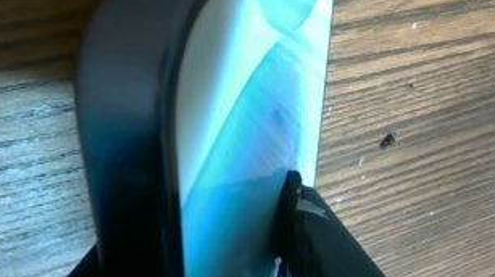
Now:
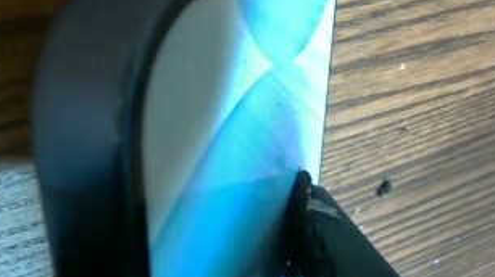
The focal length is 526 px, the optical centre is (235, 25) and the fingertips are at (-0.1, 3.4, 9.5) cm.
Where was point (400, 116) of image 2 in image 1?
[408, 73]
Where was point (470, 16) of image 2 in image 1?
out of view
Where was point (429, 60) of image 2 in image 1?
[440, 21]
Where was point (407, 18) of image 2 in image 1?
out of view
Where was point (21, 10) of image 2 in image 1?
out of view
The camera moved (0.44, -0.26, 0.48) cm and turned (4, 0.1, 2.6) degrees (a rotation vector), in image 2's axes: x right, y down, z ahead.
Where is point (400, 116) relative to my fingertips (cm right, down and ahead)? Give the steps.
Match in image 1: (408, 73)
Lens distortion: small
Corrected for the turn = (408, 73) rotated by (-4, -0.1, -2.6) degrees = (411, 102)
Shift in y = 102 − 116 = -14 px
Pixels from centre = 102 − 25 = 77 px
Depth = (focal length × move down − pixels from centre × move ahead) / shift = (526 × (-0.26) − 77 × 0.48) / (-14) = (-136.76 − 36.96) / (-14) = -173.72 / (-14) = 12.4 cm
Right of the camera = (x − centre x) × depth / focal length = (400 − 235) × 12.4 / 526 = 3.9 cm
Down from the camera = (y − centre y) × depth / focal length = (116 − 25) × 12.4 / 526 = 2.1 cm
From the fingertips = (right, down, depth) − fingertips = (3.9, 2.1, 12.4) − (-0.1, 3.4, 9.5) = (4.0, -1.3, 2.9) cm
Between the fingers? no
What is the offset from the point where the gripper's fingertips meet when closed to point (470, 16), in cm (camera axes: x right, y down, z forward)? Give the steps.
Match in image 1: out of view, so can't triangulate
Estimated depth ≈ 12.5 cm
Right of the camera = (x − centre x) × depth / focal length = (470 − 235) × 12.5 / 526 = 5.6 cm
Down from the camera = (y − centre y) × depth / focal length = (16 − 25) × 12.5 / 526 = -0.2 cm
From the fingertips = (right, down, depth) − fingertips = (5.6, -0.2, 12.5) − (-0.1, 3.4, 9.5) = (5.7, -3.6, 3.0) cm
Between the fingers? no
